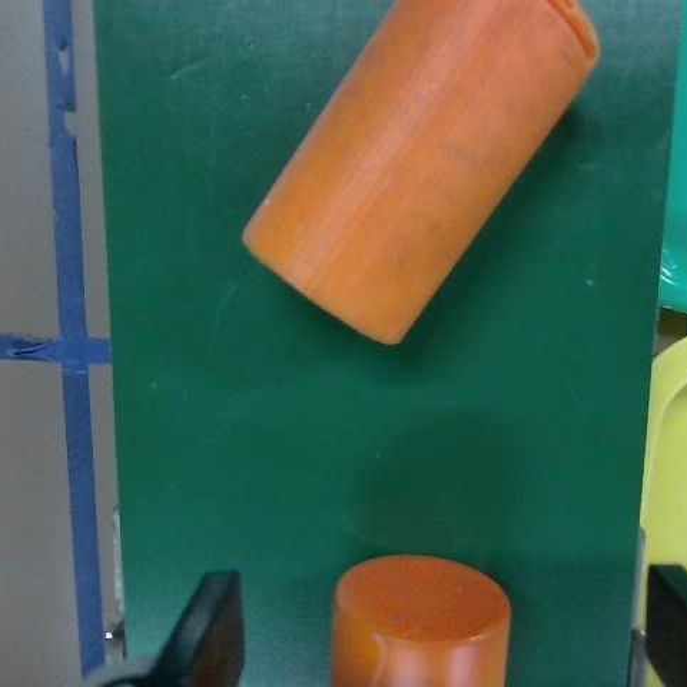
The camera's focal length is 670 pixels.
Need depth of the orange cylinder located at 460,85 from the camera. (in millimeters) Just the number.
133
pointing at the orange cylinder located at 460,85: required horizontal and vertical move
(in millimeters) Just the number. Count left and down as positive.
[-2, -112]
